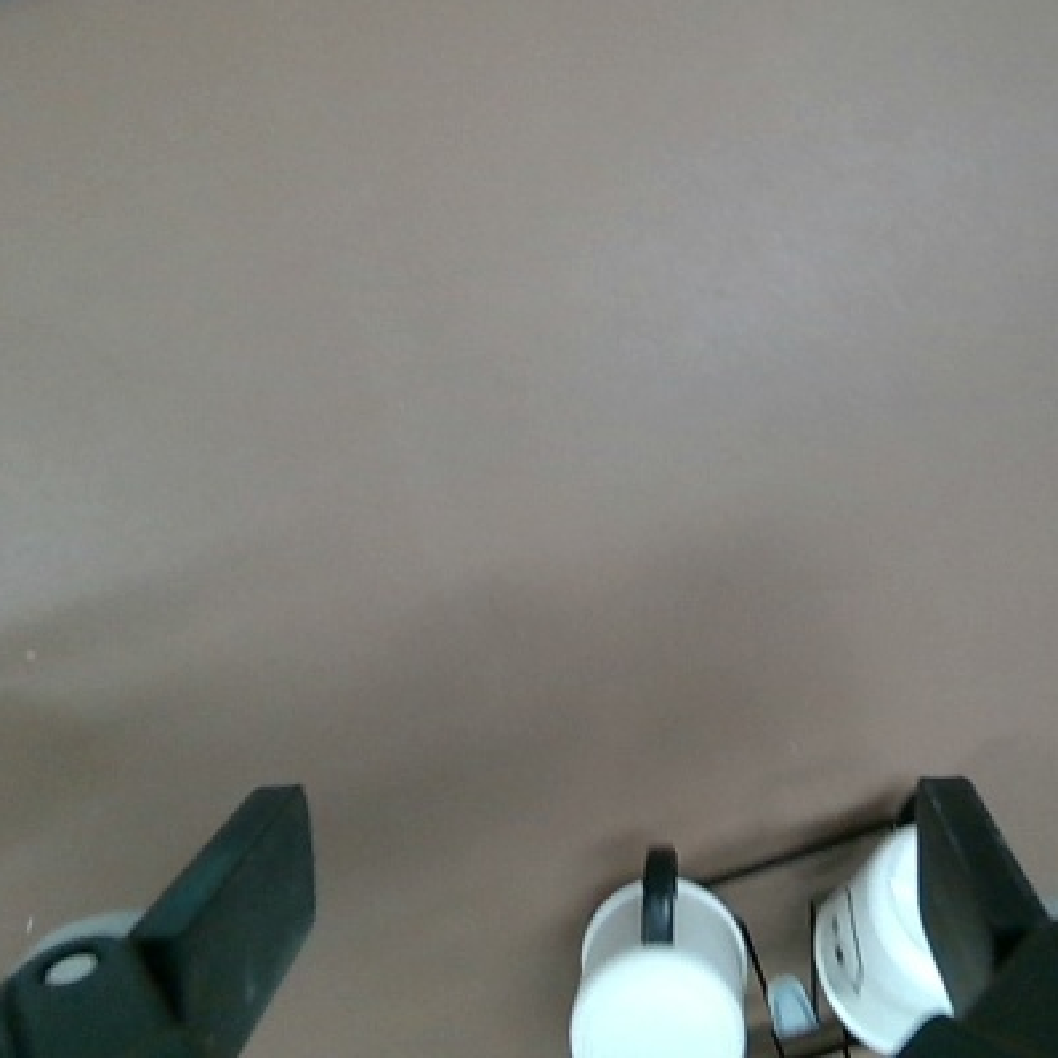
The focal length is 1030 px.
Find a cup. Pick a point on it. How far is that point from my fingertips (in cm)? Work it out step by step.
Where the fingertips would meet: pixel (616, 798), depth ≈ 16.4 cm
Cup: pixel (663, 945), depth ≈ 54.1 cm
Forward = object depth − fingertip depth = 54.1 − 16.4 = 37.7 cm
Right of the fingertips ≈ -0.1 cm
Down from the fingertips ≈ 21.6 cm
Total distance = √(forward² + right² + down²) = √(37.7² + (-0.1)² + 21.6²) = 43.4 cm
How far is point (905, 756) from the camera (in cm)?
64.5
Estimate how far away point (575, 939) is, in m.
0.647
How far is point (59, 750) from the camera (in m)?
0.638
